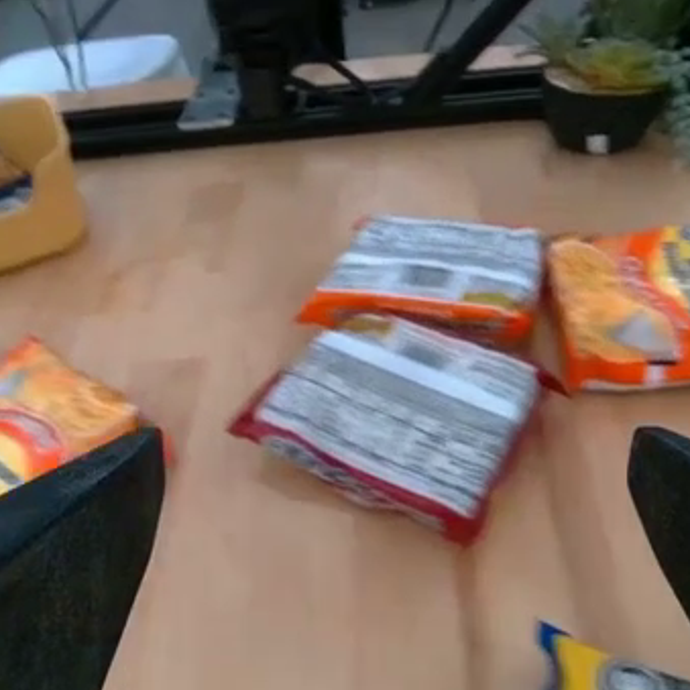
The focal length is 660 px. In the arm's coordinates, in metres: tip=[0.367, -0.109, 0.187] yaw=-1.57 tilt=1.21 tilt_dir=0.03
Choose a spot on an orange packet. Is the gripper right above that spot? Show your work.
Orange packet: at (33, 416)
Where the gripper would land: below the picture
Gap right in the picture ~ -0.186 m
Gap up in the picture ~ 0.170 m
Picture right, in the arm's axes = (cos(yaw), sin(yaw)) = (cos(-1.57), sin(-1.57)) = (0.001, -1.000)
Picture up, in the arm's axes = (-sin(yaw), cos(yaw)) = (1.000, 0.001)
Move = gap right * picture right + gap up * picture up = -0.186 * (0.001, -1.000) + 0.170 * (1.000, 0.001) = (0.170, 0.186) m
New position = tip + move = (0.367, -0.109) + (0.170, 0.186) = (0.537, 0.077) m
Distance to move = sqrt(0.170**2 + 0.186**2) = 0.252 m
Lined up (within 0.02 m)? 0.252 >= 0.02, so no
